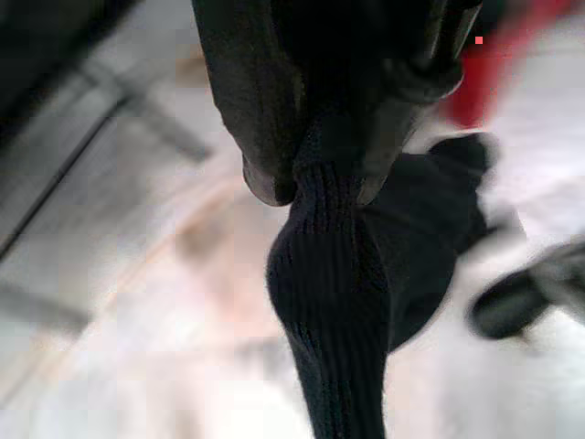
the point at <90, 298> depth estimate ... 75.0 centimeters
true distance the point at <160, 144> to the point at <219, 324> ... 42.5 centimeters
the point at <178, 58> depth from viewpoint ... 86.0 centimeters
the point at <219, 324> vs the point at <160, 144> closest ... the point at <219, 324>
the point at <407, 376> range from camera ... 53.8 centimeters
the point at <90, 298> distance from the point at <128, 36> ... 66.0 centimeters
